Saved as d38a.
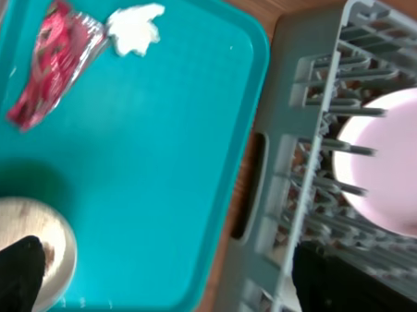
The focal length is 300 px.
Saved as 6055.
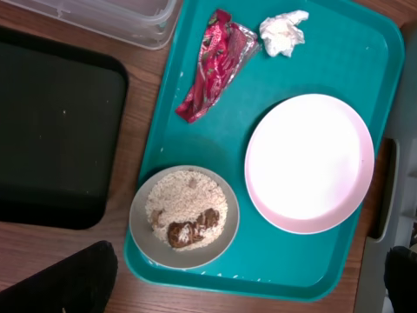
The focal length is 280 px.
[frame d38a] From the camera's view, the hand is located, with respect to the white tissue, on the right.
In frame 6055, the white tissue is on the right.
